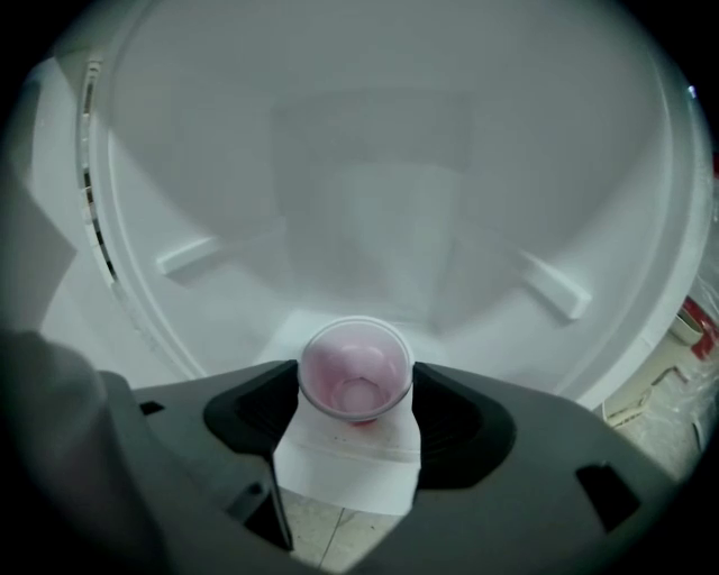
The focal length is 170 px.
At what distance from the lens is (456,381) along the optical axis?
0.058m

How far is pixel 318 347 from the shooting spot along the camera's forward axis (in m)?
0.096

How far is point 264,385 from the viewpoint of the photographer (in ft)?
0.185

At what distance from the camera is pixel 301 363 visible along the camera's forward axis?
0.286 ft

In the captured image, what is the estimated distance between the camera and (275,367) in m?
0.072

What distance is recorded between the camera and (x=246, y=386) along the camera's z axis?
5.1 cm

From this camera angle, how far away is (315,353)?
95 mm

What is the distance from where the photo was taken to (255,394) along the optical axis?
5.1 centimetres

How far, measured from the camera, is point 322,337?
98 millimetres
